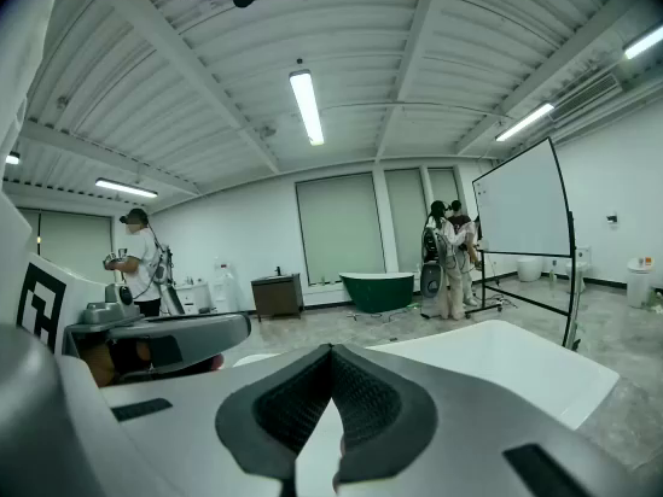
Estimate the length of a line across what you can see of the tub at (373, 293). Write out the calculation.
True size ≈ 136.3 cm
Opposite edges: (350, 293), (412, 292)
Size in the image = √((412 - 350)² + (293 - 292)²) = 62 px
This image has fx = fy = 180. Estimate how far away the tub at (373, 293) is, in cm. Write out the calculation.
Distance from the camera = focal length × true size / size in the image = 180 × 136.3 / 62 = 395.7 cm
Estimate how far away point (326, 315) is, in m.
4.091
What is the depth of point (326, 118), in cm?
325.7
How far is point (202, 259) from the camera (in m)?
4.750
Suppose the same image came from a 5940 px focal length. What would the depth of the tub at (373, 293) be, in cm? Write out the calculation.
Distance from the camera = focal length × true size / size in the image = 5940 × 136.3 / 62 = 13058.4 cm
